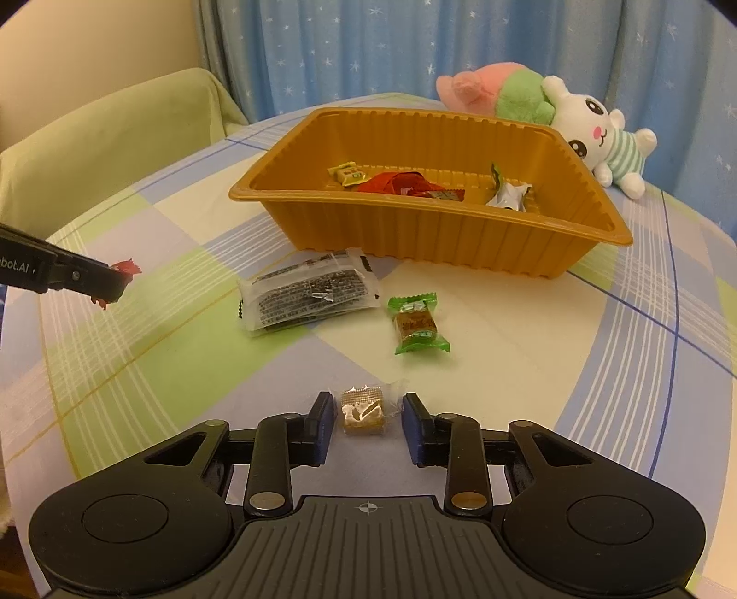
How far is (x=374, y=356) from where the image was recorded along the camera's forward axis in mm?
196

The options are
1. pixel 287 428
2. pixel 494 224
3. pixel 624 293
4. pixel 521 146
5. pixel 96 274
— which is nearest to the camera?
pixel 287 428

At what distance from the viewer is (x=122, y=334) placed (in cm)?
20.7

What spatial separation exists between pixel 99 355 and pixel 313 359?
16.4 centimetres

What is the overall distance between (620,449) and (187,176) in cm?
52.5

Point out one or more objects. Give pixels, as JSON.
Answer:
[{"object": "clear-wrapped brown candy", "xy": [363, 410]}]

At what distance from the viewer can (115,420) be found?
0.16 m

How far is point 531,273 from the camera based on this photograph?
0.24m

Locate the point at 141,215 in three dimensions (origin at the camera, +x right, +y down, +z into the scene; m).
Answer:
(-0.264, -0.119, 0.325)

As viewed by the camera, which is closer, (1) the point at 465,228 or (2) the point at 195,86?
(1) the point at 465,228

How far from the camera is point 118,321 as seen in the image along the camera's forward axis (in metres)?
0.22

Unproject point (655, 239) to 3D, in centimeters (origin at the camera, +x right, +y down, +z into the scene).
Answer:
(33.3, -9.1, 28.8)

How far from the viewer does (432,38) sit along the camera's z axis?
1.884 ft

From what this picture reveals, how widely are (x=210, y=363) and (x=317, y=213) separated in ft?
0.39

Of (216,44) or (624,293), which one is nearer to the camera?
(624,293)

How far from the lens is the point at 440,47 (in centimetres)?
58.7

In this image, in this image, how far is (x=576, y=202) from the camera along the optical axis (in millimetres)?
234

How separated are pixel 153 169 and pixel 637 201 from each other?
139.9 cm
